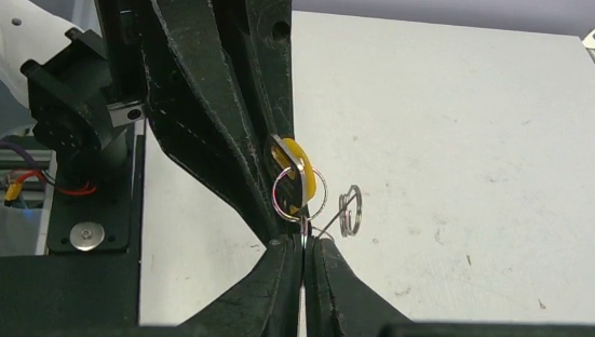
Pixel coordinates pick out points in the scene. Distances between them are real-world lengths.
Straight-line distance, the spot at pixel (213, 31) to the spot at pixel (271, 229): 7.2 cm.
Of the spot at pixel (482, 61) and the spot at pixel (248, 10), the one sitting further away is the spot at pixel (482, 61).
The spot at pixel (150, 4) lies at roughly 15.9 cm from the camera.
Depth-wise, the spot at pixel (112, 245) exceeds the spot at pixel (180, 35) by 28.1 cm.
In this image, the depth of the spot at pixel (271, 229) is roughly 17.5 cm.
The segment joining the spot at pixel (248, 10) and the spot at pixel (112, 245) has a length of 33.8 cm.
